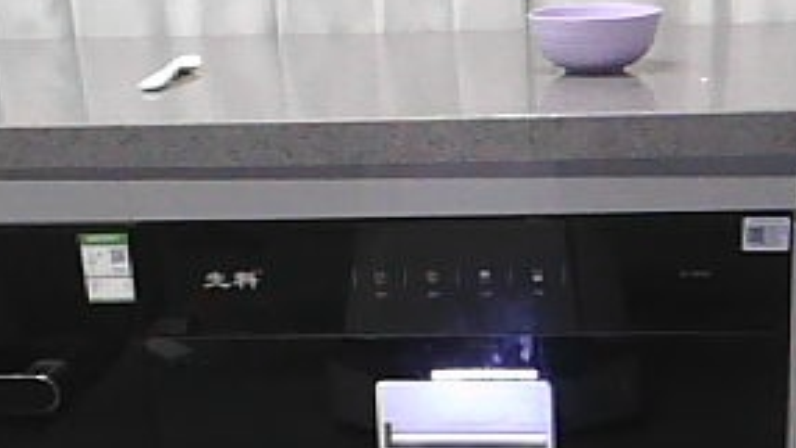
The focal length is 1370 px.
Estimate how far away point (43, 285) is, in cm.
124.2
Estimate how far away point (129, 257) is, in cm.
122.5
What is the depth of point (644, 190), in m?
1.160
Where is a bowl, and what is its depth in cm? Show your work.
Position in the image: (585, 40)
Edges: (538, 38), (652, 38)
Span in the image = 652 - 538 = 114 px
Physical span ≈ 10.9 cm
Depth = focal length × physical span / span in the image = 1370 × 10.9 / 114 = 131.0 cm
